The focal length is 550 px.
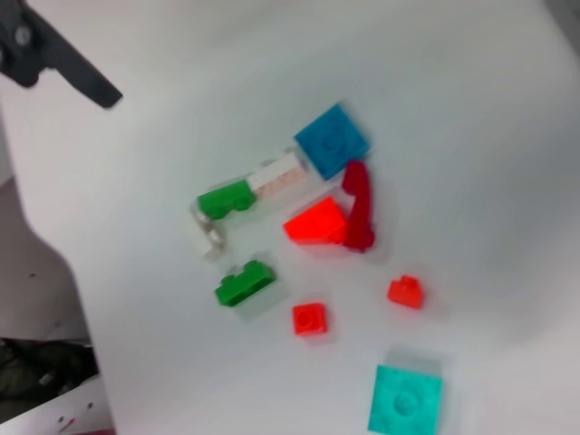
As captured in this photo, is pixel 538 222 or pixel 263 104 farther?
pixel 263 104

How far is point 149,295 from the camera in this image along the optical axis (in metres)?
0.330

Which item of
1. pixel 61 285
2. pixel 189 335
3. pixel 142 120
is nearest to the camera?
pixel 189 335

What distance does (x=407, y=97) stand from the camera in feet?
1.024

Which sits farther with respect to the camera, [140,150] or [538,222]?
[140,150]

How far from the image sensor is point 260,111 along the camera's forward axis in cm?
33.8

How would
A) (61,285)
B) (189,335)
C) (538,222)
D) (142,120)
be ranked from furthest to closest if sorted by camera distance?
(61,285) → (142,120) → (189,335) → (538,222)

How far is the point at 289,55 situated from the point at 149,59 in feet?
0.327

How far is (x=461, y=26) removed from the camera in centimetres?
31.2

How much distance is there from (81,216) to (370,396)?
0.214m

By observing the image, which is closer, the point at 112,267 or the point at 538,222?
the point at 538,222

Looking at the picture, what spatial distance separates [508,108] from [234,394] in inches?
8.39

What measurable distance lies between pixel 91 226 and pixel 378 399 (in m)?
0.208

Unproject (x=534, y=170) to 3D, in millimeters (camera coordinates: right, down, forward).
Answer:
(122, -25, 283)

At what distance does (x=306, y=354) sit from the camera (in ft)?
0.965

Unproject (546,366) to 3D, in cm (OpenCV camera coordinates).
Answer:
(11.8, 6.9, 26.0)

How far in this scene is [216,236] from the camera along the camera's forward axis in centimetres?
31.8

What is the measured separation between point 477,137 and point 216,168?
0.153m

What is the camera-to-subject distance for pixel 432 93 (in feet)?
1.011

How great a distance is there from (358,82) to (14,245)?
61.6 cm

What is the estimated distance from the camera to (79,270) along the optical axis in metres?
0.348

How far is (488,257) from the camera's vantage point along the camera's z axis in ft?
0.916

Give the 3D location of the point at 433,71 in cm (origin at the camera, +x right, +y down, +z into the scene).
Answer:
(7.8, -8.4, 31.1)
